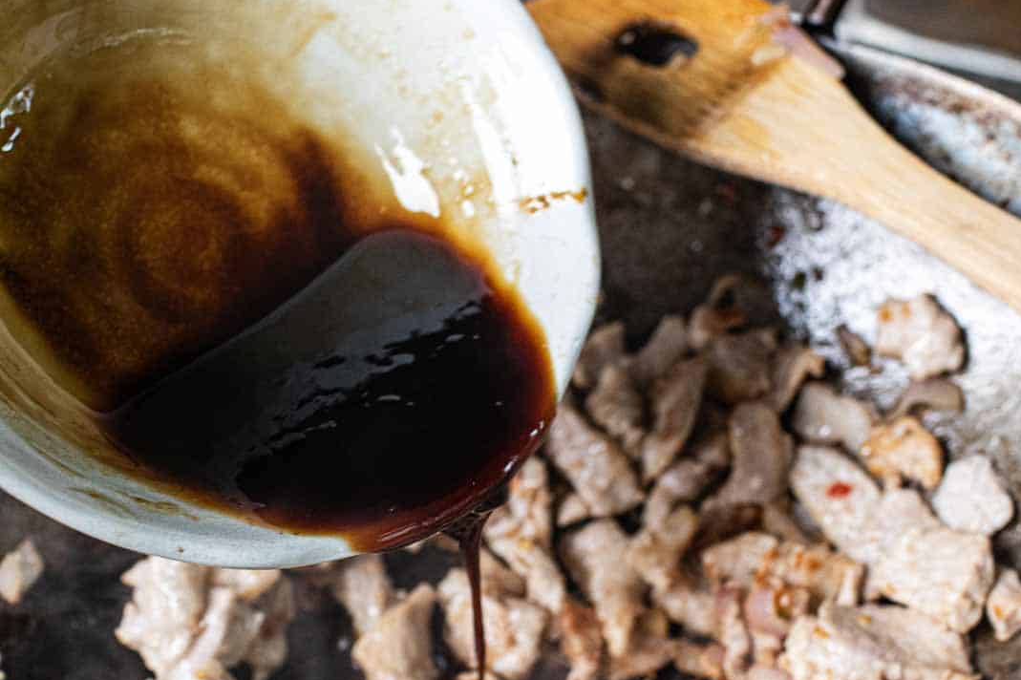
> Where along the depth axis is the cooked meat piece near (870, 656), counting from the camera, in centimeters? Answer in a sentence.
Measured from the camera, the cooked meat piece near (870, 656) is 54.2 centimetres away.
